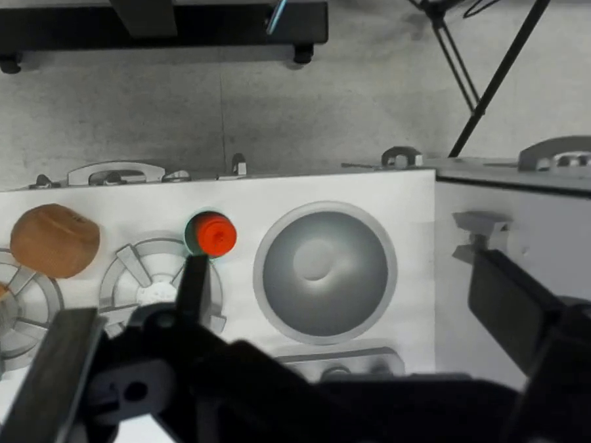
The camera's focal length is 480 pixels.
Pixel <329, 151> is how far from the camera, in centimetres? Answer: 104.8 cm
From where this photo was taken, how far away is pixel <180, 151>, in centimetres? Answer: 99.9 cm
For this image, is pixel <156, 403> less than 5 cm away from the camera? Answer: no
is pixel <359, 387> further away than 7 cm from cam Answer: yes
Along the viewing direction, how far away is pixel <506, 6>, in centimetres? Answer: 108.3 cm
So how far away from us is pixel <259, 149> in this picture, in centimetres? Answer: 102.6 cm
